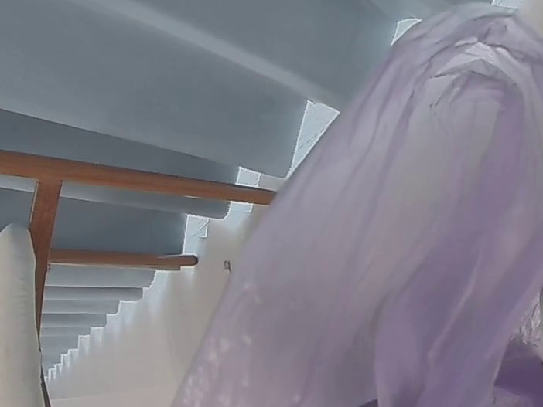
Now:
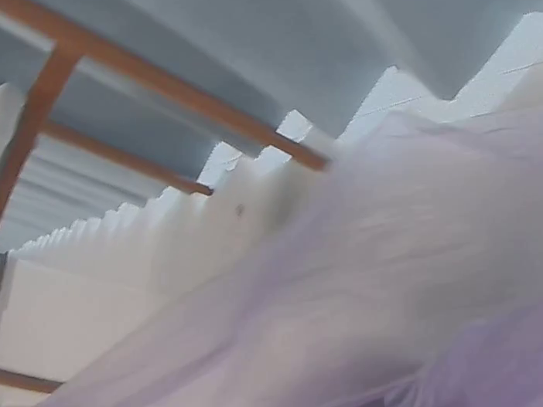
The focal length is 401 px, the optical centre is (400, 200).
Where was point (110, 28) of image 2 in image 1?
[73, 152]
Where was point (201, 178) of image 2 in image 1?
[184, 251]
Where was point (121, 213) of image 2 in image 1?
[121, 312]
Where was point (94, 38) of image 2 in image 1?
[64, 163]
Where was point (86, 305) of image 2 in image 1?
out of view
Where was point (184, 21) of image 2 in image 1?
[132, 126]
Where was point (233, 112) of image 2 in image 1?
[196, 183]
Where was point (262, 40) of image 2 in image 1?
[197, 119]
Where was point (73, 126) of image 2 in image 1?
[65, 246]
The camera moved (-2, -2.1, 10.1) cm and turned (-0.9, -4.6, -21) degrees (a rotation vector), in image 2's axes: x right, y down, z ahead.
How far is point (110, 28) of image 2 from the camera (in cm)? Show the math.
Same point in image 1: (73, 152)
Lens distortion: too large to triangulate
Depth ≈ 37.1 cm
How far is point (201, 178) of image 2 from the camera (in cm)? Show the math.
Same point in image 1: (184, 251)
Lens distortion: too large to triangulate
Depth ≈ 83.0 cm
